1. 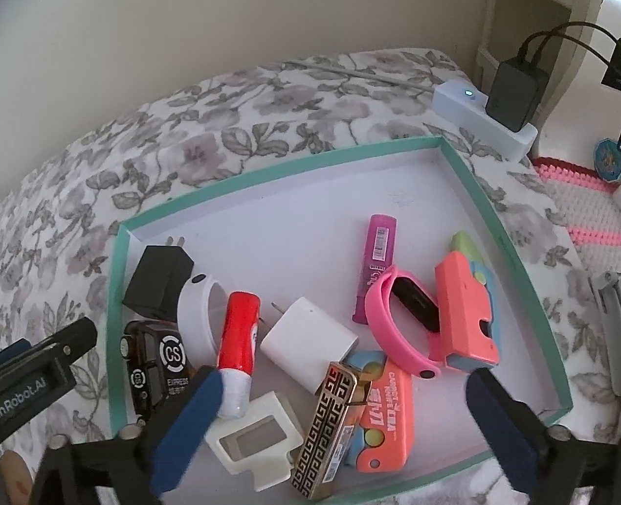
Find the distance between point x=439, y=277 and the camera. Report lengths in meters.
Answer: Approximately 0.166 m.
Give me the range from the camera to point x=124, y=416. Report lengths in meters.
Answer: 0.160 m, roughly.
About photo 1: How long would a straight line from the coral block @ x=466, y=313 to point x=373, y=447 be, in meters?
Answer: roughly 0.087 m
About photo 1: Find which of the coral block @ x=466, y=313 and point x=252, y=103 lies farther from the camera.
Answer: Point x=252, y=103 lies farther out.
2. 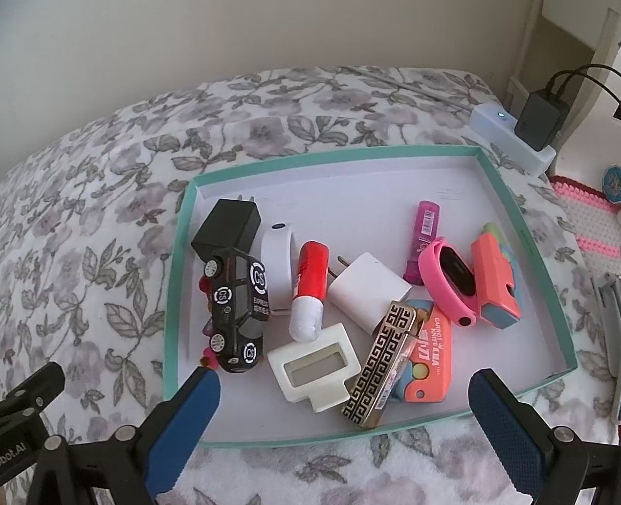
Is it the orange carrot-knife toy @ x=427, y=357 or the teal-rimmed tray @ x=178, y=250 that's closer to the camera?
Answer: The orange carrot-knife toy, by the look of it.
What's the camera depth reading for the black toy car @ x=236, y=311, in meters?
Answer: I'd estimate 0.158 m.
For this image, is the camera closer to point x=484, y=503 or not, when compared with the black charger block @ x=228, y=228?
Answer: Yes.
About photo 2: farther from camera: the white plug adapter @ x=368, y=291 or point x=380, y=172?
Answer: It's point x=380, y=172.
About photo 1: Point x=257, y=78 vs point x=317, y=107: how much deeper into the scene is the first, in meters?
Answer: Looks like 0.061 m.
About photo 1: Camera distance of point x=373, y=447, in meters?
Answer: 0.132 m.
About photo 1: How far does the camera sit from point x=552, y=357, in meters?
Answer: Its depth is about 0.133 m.
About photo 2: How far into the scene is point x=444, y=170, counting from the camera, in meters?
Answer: 0.279 m from the camera.
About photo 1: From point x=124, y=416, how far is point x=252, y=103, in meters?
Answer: 0.347 m
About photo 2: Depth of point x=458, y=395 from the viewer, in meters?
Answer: 0.171 m.
